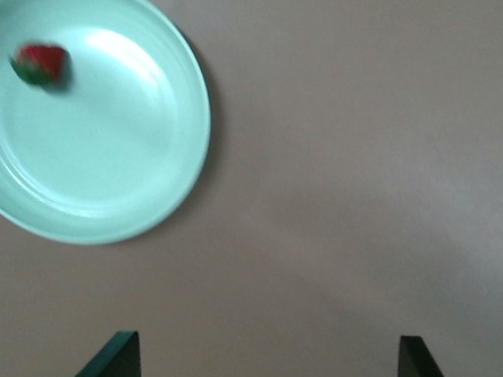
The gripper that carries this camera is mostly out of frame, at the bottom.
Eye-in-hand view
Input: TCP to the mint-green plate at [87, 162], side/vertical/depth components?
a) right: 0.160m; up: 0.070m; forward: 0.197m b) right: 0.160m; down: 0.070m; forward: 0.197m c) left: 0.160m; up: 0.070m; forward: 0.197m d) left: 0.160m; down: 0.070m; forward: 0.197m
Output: c)
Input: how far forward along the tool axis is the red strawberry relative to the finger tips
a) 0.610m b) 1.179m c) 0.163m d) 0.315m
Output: c)
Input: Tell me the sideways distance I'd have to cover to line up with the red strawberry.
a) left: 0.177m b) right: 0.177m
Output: a)
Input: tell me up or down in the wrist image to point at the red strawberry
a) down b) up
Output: b)
